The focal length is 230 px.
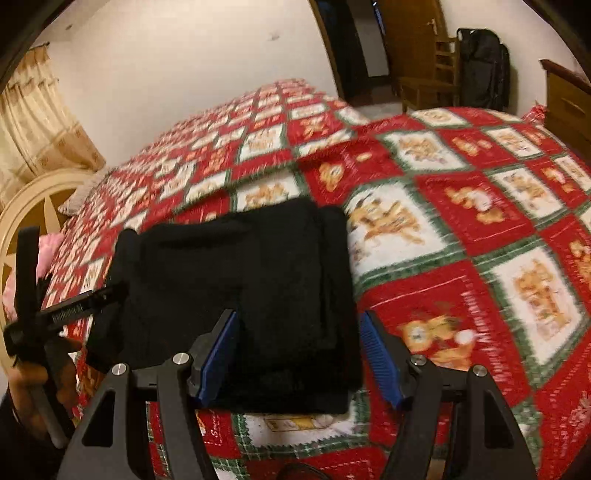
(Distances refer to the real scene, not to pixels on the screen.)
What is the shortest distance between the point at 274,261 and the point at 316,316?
46mm

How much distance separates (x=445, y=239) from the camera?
13.0 cm

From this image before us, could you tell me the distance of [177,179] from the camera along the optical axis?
42.1cm

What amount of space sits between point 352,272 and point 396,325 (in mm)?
47

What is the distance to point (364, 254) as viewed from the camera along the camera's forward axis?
0.143 meters

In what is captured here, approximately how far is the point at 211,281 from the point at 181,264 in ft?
0.131

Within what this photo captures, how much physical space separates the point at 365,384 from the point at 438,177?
0.601 ft

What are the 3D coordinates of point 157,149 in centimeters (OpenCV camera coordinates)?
(-71.6, -53.5, 90.4)

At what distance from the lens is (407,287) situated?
0.118 metres

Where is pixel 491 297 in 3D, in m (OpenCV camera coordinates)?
(0.112, 0.025, 0.095)

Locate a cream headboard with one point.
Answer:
(22,222)

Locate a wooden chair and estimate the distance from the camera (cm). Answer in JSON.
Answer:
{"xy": [432, 85], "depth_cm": 108.4}

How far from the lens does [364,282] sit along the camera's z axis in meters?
0.133

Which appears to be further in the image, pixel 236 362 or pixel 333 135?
pixel 333 135

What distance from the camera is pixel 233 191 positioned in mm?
275

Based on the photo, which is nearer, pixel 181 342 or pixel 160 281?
pixel 181 342

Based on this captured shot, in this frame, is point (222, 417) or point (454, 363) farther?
point (222, 417)

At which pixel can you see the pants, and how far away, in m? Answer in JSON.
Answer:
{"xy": [240, 273], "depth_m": 0.149}

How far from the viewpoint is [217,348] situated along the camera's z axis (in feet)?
0.271

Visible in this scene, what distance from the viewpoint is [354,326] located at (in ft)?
0.396
